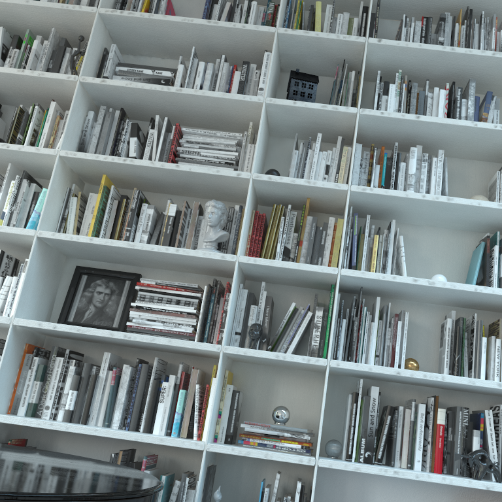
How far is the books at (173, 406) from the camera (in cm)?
240.6
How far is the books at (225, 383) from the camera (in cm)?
240.4
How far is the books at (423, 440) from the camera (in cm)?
238.3
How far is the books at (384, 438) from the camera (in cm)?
236.0
